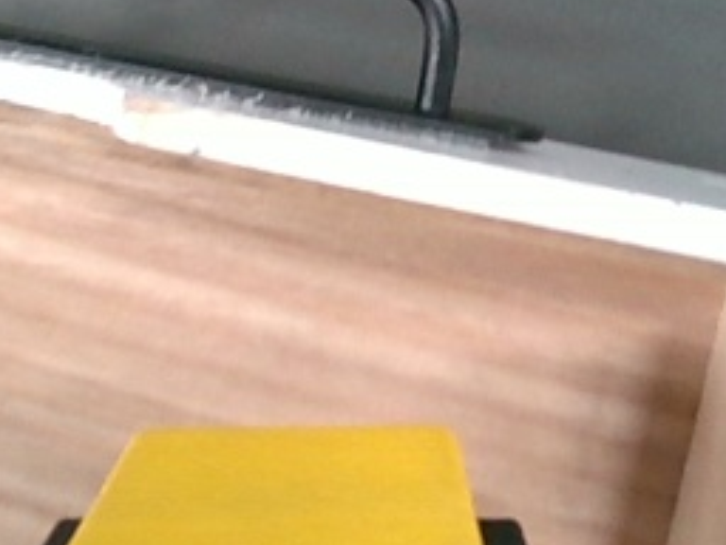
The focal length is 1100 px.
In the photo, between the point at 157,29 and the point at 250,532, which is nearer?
the point at 250,532

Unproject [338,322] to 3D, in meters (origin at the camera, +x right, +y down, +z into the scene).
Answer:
(-0.006, 0.012, 0.279)

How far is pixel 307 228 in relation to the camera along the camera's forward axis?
27.4cm

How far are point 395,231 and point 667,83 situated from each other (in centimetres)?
14.0

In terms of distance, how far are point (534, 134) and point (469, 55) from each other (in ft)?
0.464

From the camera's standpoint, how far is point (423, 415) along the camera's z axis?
283 millimetres

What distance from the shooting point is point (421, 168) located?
0.649ft

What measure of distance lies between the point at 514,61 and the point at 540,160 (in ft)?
0.496

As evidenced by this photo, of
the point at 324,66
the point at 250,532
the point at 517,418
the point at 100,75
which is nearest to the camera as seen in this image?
the point at 250,532

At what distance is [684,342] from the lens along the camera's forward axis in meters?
0.272

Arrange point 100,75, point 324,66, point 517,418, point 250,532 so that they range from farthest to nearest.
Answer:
point 324,66
point 517,418
point 100,75
point 250,532

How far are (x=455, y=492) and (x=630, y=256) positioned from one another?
5.19 inches

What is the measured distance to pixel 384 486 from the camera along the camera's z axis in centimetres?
15.3

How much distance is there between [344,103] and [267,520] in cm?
11.2

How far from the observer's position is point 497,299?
0.274m

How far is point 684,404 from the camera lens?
0.905 ft

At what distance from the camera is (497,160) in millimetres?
206

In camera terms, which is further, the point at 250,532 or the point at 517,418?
the point at 517,418

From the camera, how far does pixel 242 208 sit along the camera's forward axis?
0.274 metres

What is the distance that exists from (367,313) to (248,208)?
40mm

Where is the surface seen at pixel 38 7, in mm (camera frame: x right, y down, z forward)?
(-113, -92, 374)

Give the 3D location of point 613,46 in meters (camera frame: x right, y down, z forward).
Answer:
(0.083, -0.075, 0.361)
